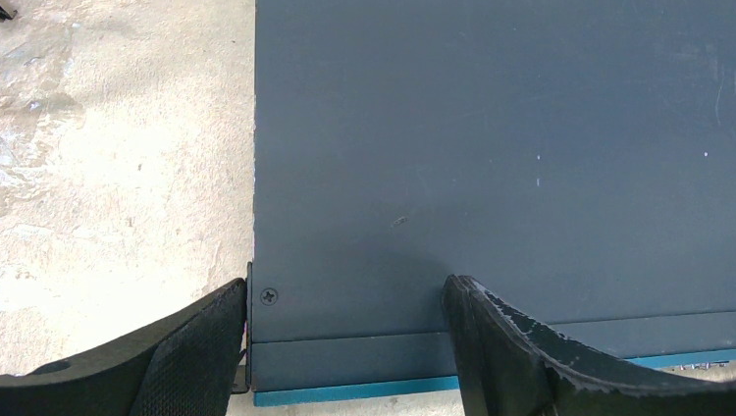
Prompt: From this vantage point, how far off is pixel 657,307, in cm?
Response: About 17.0 centimeters from the camera.

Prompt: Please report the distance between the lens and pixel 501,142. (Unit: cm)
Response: 16.8 centimeters, roughly.

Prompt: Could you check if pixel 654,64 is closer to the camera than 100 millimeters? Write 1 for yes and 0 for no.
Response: 0

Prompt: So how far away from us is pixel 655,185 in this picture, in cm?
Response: Its depth is about 18.1 centimeters.

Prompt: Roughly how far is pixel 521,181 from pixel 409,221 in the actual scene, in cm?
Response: ~5.0 centimeters

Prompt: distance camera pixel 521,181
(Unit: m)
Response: The camera is 0.167 meters from pixel 521,181.

